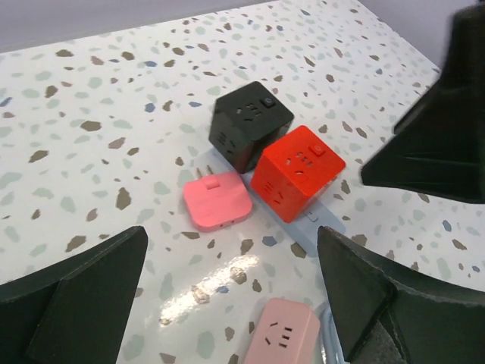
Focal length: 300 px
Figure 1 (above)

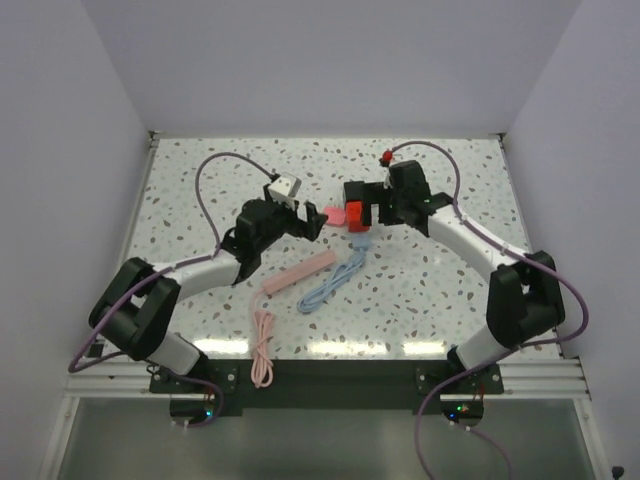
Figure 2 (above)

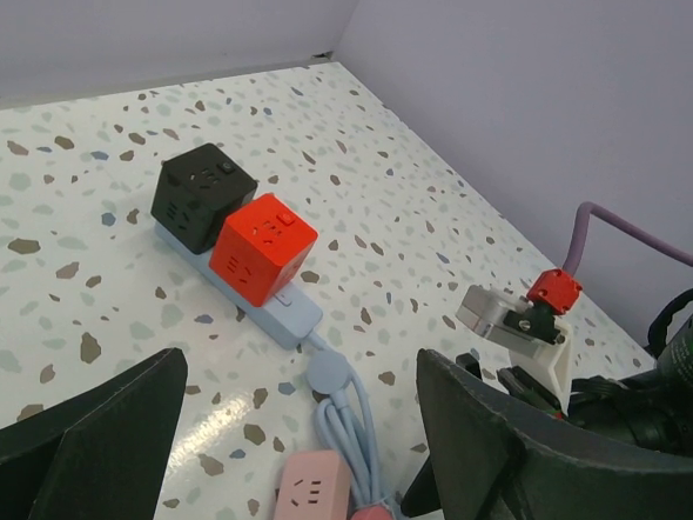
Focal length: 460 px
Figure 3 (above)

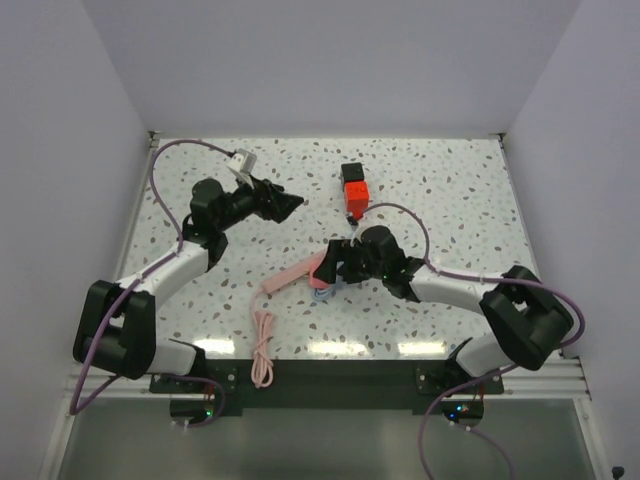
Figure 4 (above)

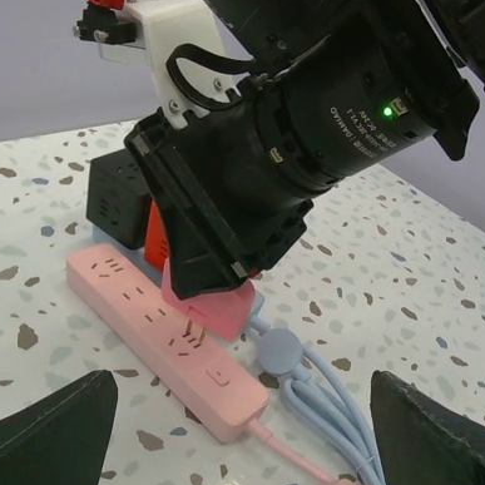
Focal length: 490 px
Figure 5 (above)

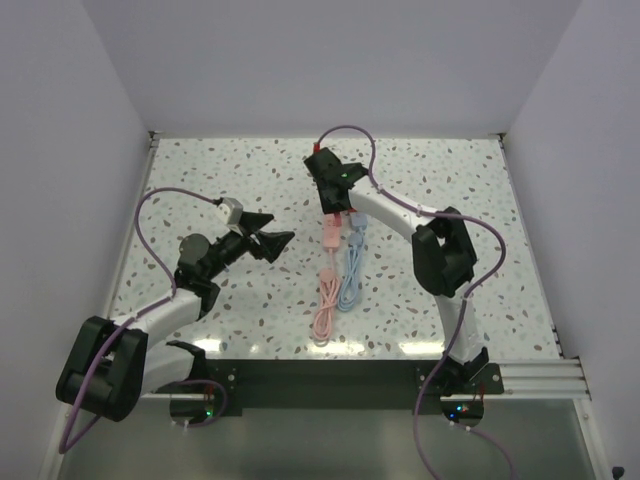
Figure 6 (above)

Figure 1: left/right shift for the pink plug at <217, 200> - Left: 1in.
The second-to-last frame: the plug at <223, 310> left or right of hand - Left.
